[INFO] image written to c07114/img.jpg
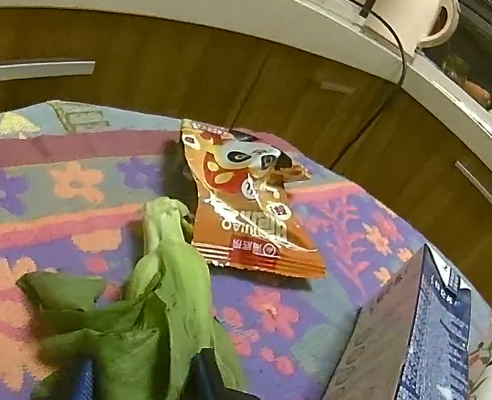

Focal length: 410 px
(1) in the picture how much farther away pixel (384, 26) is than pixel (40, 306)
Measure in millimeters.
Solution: 774 mm
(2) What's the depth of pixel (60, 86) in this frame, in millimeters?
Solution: 249 mm
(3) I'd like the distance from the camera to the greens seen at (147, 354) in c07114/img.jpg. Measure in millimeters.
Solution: 108 mm
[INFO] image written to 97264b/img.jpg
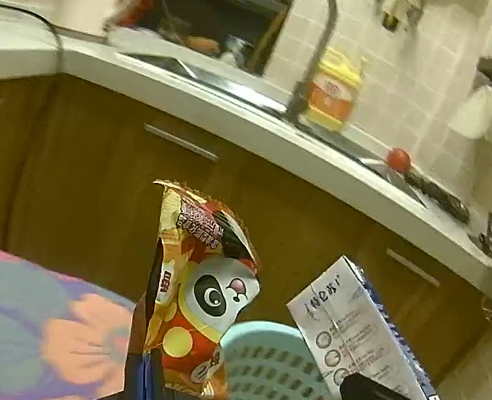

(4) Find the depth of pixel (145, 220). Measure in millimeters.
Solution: 772 mm
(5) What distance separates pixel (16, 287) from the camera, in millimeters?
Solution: 250 mm
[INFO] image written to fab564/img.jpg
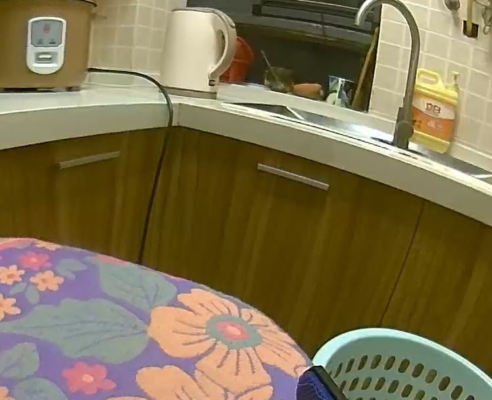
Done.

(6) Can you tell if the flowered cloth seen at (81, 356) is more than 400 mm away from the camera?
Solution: Nope
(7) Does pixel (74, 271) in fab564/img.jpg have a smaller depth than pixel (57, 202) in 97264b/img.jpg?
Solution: Yep
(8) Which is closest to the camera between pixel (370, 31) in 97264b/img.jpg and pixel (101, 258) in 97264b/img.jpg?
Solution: Pixel (101, 258) in 97264b/img.jpg
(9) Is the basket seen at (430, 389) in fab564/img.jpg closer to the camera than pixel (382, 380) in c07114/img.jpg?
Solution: Nope
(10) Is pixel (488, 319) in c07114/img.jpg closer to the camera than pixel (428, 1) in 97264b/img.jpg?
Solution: Yep
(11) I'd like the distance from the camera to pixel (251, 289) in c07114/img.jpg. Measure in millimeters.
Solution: 187 mm
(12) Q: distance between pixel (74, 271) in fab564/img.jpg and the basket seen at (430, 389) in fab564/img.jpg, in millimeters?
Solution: 425 mm
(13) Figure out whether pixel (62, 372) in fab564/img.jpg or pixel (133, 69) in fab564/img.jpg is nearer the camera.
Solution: Pixel (62, 372) in fab564/img.jpg
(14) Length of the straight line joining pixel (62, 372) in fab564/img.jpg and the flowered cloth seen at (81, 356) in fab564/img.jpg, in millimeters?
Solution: 19 mm
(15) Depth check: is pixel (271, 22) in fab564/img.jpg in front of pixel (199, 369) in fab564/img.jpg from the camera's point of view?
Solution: Nope
